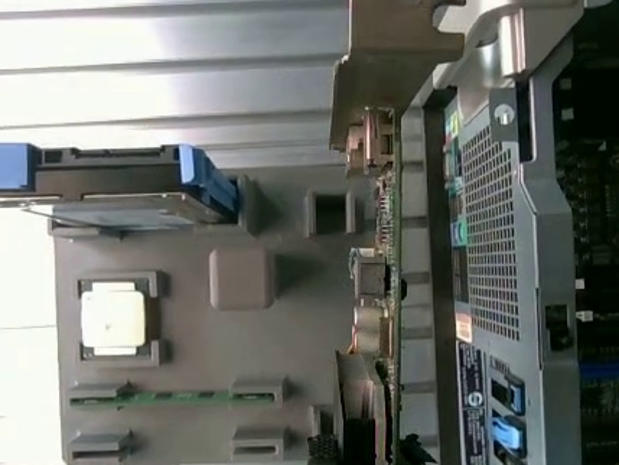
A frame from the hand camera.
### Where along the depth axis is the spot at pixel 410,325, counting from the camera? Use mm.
roughly 408 mm

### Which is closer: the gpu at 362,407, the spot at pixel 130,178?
the gpu at 362,407

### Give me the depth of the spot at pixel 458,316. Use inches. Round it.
roughly 15 in

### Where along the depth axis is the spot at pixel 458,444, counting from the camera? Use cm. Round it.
roughly 38 cm

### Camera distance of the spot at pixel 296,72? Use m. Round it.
roughly 0.42 m

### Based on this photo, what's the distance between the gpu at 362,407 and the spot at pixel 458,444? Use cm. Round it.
roughly 28 cm

